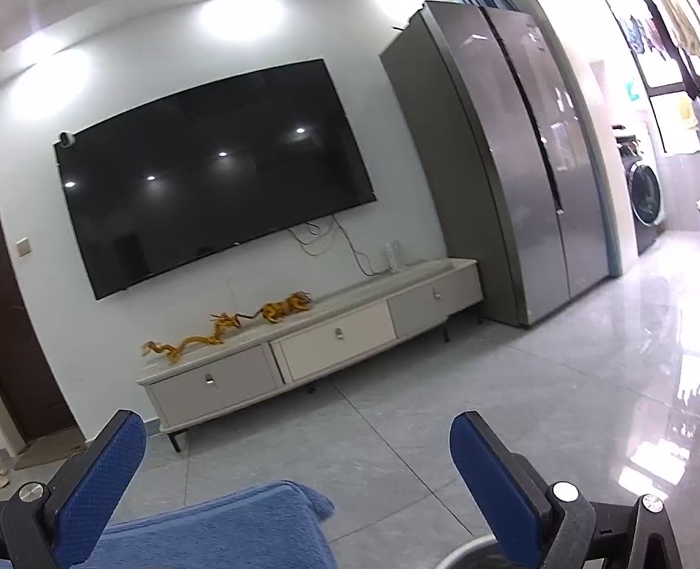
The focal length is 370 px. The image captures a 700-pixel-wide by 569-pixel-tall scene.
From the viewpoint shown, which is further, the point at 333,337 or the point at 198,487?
the point at 333,337

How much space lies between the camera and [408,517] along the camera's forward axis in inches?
34.52

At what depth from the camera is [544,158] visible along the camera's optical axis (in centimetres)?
171.9

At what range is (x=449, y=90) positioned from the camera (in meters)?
1.633

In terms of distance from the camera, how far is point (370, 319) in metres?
1.796

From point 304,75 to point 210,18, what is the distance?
71.0 centimetres

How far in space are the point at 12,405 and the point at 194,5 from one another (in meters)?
3.158

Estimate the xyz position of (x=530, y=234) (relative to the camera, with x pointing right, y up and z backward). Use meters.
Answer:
(0.928, 0.261, -1.704)

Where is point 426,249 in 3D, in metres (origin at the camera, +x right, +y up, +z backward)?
(0.466, 0.216, -2.199)

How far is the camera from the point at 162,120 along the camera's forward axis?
155.2 cm

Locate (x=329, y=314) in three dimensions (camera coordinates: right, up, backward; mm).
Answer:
(-95, -141, -1723)

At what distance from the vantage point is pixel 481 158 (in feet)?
5.441

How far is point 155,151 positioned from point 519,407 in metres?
1.975

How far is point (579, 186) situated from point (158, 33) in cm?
260.9

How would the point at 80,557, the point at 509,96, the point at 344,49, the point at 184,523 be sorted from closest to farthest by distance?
the point at 80,557
the point at 184,523
the point at 509,96
the point at 344,49

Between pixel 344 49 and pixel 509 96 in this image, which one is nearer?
pixel 509 96

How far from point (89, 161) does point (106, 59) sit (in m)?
0.676

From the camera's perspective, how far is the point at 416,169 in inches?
84.25

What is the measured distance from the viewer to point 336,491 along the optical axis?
1063mm

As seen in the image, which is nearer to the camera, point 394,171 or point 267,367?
point 267,367

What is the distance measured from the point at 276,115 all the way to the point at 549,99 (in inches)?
62.03

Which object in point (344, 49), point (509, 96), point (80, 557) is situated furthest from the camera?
point (344, 49)

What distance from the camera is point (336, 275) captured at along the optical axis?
6.573ft
